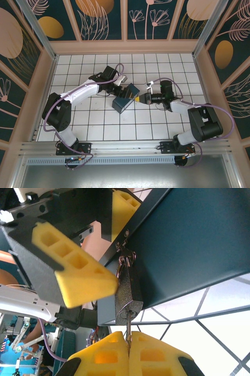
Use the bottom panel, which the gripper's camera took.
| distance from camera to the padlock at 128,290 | 9.5 centimeters. |
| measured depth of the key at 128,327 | 9.0 centimeters. |
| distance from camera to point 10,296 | 38.1 centimeters. |
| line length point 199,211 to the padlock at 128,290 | 5.5 centimeters. |
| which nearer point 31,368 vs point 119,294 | Point 119,294. |
